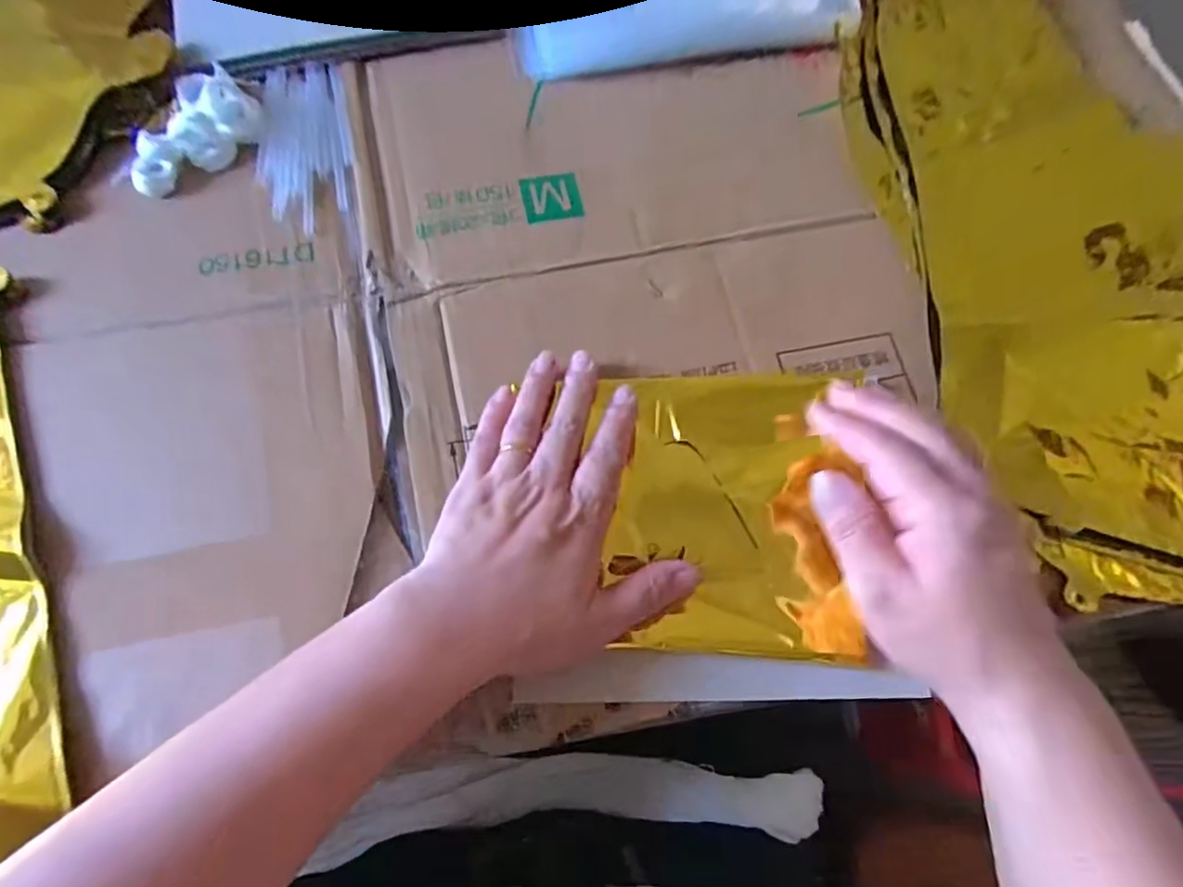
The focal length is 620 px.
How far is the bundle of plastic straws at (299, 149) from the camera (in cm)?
37.4
